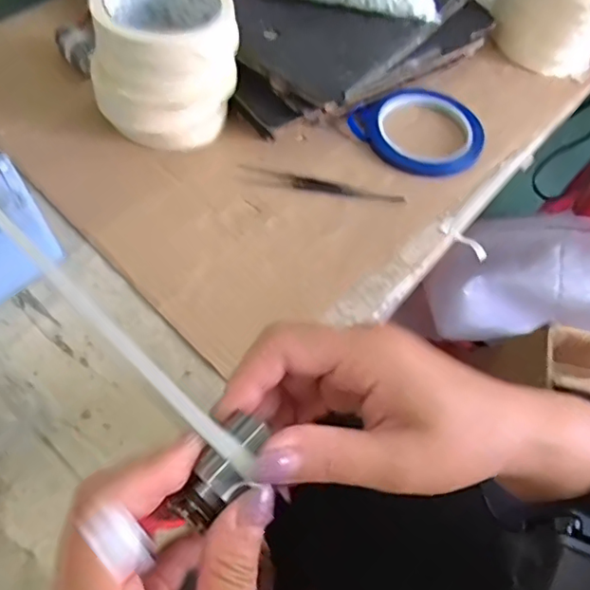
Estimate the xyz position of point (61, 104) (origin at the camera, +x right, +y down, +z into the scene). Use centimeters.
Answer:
(-19.3, -15.7, 46.9)

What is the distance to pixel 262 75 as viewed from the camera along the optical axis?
17.89 inches

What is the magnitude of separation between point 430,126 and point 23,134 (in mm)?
340

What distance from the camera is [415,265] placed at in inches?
16.86

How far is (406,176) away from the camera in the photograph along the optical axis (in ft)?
1.522

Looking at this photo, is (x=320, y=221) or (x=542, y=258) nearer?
(x=320, y=221)

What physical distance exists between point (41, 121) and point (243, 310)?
238 millimetres

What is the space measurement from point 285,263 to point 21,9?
365mm

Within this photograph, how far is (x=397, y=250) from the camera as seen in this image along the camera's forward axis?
1.414ft

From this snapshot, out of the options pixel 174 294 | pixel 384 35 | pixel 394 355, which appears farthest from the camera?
pixel 384 35

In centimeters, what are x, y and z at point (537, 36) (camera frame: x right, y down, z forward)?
(22.5, -24.0, 52.8)

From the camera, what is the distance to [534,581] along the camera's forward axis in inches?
9.94

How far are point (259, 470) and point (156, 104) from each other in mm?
306

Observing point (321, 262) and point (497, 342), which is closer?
point (321, 262)

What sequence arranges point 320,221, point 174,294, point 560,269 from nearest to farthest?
point 174,294 < point 320,221 < point 560,269

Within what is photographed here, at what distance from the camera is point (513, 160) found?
50.0 cm

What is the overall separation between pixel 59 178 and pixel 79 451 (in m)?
0.215

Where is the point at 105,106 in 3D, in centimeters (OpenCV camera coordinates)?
(-14.7, -14.6, 44.2)

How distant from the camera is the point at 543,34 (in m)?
0.524

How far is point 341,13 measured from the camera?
494mm

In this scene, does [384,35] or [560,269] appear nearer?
[384,35]

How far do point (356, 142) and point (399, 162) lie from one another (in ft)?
0.137

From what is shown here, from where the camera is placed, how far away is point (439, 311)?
1.006m
